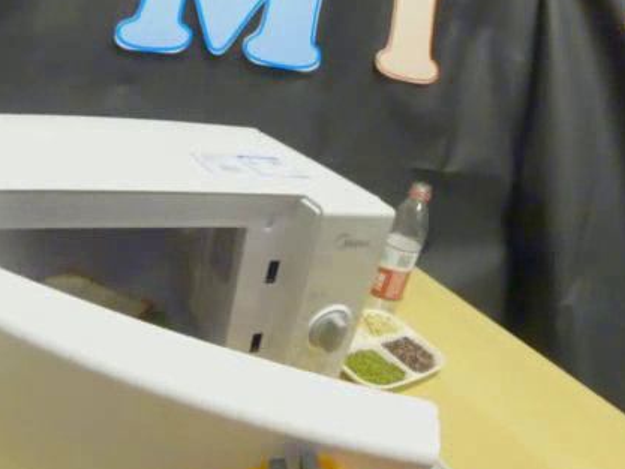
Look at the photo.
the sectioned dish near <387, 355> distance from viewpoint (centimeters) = 62.0
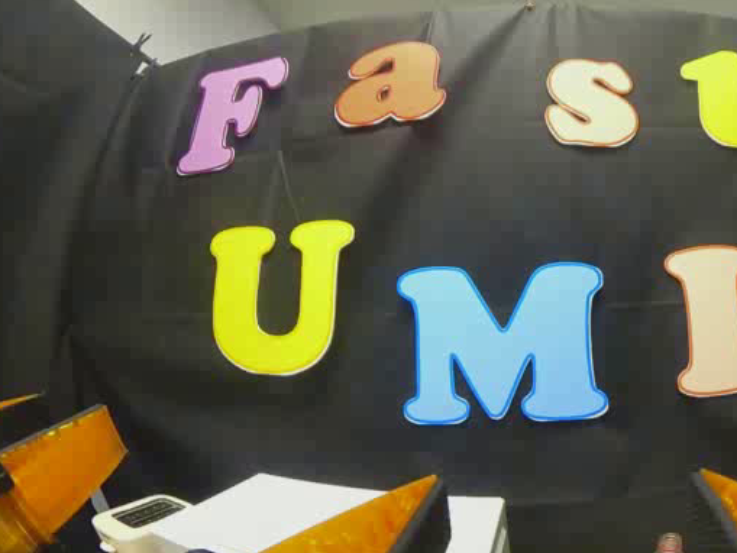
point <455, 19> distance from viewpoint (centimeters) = 91.5
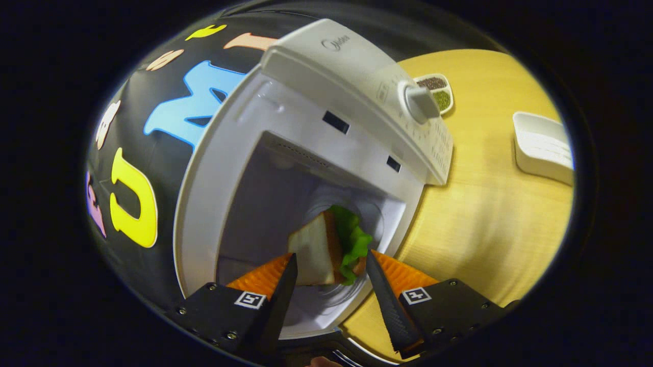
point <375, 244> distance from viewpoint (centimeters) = 18.6
